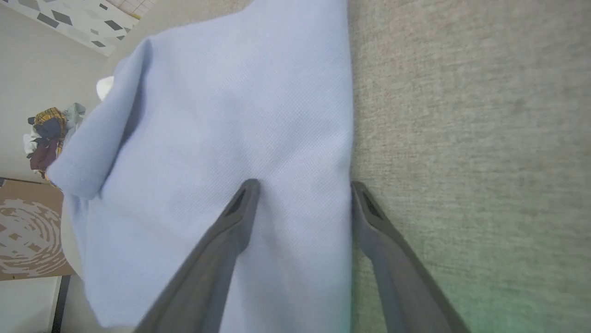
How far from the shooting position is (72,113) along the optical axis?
114.2cm

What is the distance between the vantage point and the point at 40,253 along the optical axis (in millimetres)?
1181

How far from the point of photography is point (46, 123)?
1.04m
